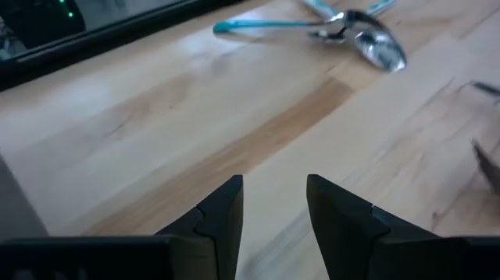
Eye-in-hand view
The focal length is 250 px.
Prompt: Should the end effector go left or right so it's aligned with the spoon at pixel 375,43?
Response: right

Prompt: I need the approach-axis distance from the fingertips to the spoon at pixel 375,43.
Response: 166 mm

